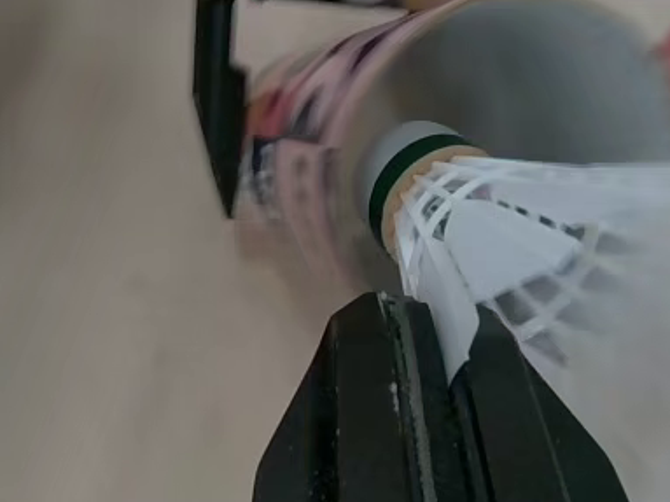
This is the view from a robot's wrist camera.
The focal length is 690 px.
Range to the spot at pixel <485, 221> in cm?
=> Roughly 9.9 centimetres.
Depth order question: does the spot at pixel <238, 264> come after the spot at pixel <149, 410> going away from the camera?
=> Yes.
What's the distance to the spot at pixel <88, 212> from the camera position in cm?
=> Roughly 22.7 centimetres.
